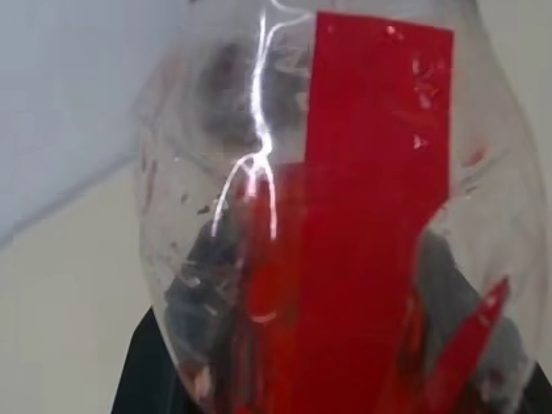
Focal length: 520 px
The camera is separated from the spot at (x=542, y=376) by 7.7 centimetres.
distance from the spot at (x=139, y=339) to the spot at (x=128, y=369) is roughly 0.6 centimetres
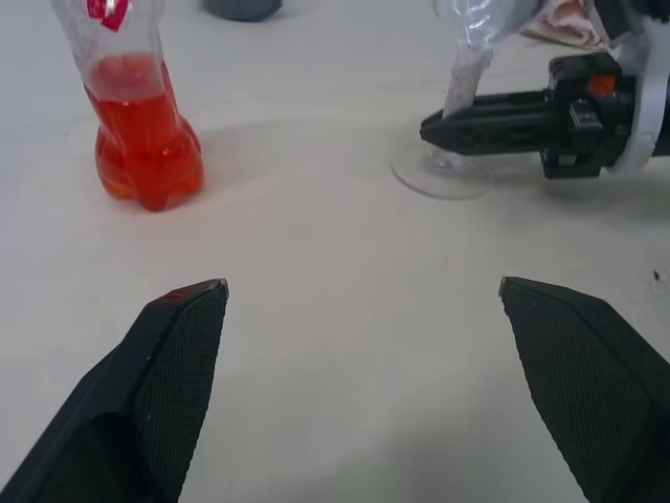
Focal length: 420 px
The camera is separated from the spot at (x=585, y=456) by 7.1 centimetres.
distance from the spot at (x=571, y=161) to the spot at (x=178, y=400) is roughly 24.3 centimetres
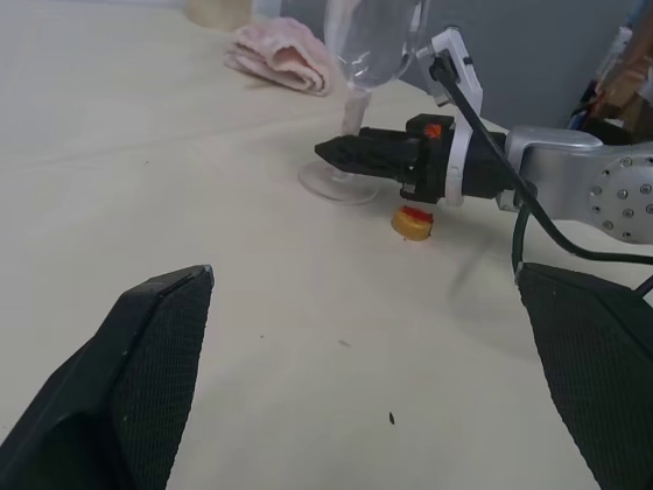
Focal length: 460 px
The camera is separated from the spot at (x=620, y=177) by 26.5 centimetres.
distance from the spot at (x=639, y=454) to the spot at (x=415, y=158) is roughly 26.9 centimetres
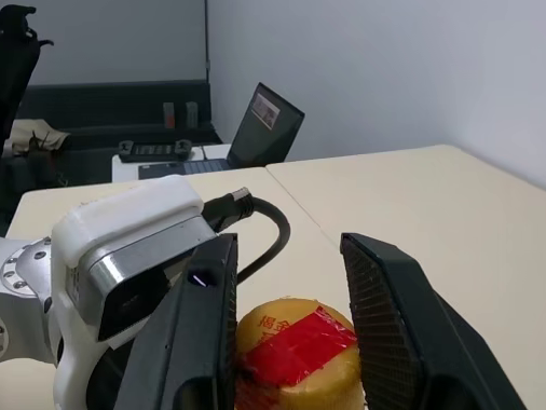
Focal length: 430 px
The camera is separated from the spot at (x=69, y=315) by 13.1 centimetres.
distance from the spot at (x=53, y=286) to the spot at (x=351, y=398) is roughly 9.8 centimetres
